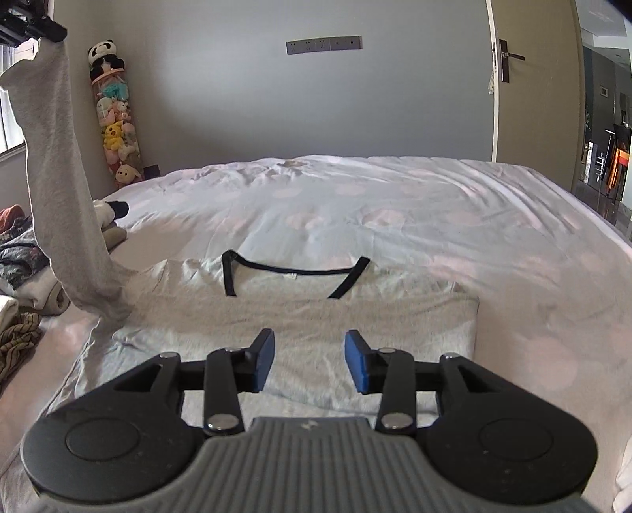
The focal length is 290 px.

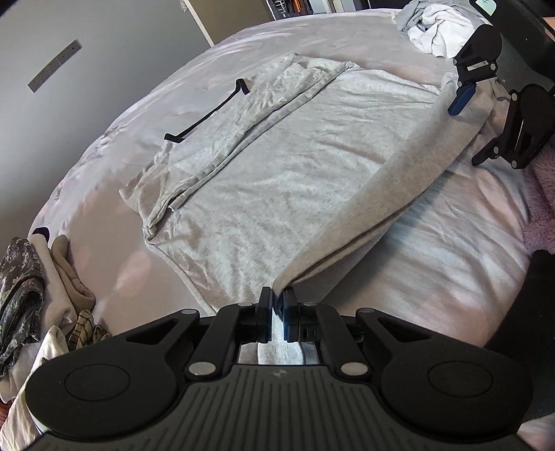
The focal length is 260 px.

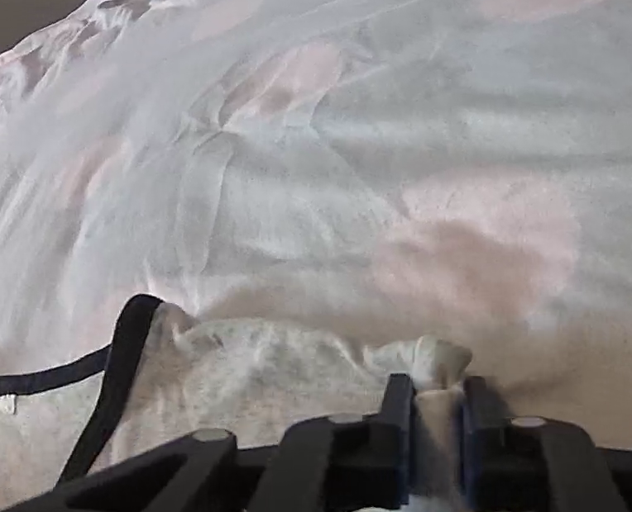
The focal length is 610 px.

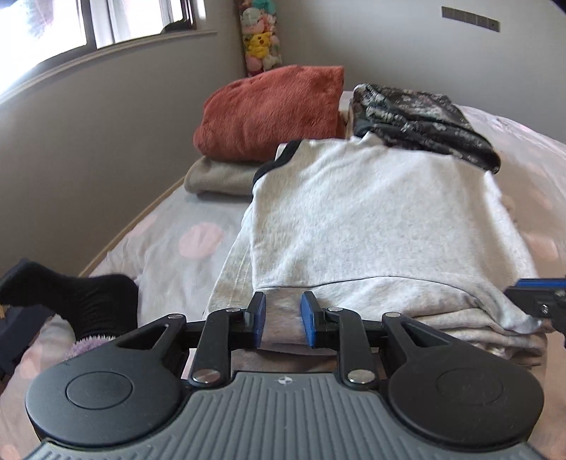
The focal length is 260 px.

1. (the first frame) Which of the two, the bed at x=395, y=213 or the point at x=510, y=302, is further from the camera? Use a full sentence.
Of the bed at x=395, y=213 and the point at x=510, y=302, the one farther from the camera is the bed at x=395, y=213.
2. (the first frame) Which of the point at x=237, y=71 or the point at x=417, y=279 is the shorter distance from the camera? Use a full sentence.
In the comparison between the point at x=237, y=71 and the point at x=417, y=279, the closer to the camera is the point at x=417, y=279.
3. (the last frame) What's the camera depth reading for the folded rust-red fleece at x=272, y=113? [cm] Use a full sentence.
The distance between the camera and the folded rust-red fleece at x=272, y=113 comes out to 36.5 cm.
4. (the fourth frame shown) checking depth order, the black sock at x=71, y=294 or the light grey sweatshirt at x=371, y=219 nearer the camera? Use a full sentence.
Of the black sock at x=71, y=294 and the light grey sweatshirt at x=371, y=219, the one in front from the camera's view is the light grey sweatshirt.
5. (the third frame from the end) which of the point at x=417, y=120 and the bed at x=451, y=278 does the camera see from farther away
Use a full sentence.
Of the point at x=417, y=120 and the bed at x=451, y=278, the one sitting further away is the point at x=417, y=120.
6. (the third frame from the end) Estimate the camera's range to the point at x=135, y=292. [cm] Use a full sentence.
The range from the camera to the point at x=135, y=292 is 28.8 cm.
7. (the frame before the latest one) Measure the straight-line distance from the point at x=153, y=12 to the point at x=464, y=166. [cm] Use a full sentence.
The direct distance between the point at x=153, y=12 and the point at x=464, y=166 works out to 51.0 cm.
